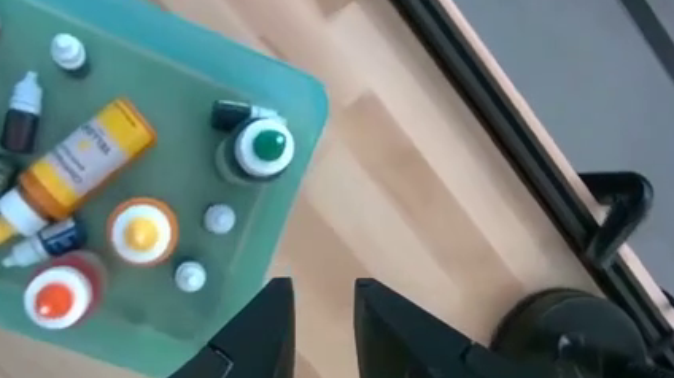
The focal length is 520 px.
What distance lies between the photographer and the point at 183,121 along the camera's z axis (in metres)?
0.335

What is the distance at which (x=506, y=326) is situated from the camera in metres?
0.407

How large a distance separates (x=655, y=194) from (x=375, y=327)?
1769mm

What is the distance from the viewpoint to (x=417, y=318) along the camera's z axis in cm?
8.6

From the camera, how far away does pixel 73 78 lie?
1.027 ft

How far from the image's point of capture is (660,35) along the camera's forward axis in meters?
1.632

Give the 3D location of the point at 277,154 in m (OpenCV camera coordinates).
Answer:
(-0.034, -0.019, 0.292)

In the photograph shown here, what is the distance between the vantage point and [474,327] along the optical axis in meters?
0.402

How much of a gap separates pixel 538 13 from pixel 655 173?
0.594 metres

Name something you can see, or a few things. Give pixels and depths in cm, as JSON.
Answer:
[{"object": "food coloring bottles", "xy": [19, 111], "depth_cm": 28.4}, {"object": "yellow-orange bottle", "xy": [83, 150], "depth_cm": 28.6}]

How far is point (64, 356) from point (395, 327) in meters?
0.296

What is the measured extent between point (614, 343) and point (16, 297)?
1.400ft

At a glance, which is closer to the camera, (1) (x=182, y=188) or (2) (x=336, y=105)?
(1) (x=182, y=188)

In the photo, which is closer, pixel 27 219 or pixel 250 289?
pixel 27 219

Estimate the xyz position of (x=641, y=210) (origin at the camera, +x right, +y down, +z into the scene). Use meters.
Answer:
(0.225, 0.017, 0.407)

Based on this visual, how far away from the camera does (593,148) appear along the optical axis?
1528 millimetres

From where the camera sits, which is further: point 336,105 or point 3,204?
point 336,105

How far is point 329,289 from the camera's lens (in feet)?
1.196
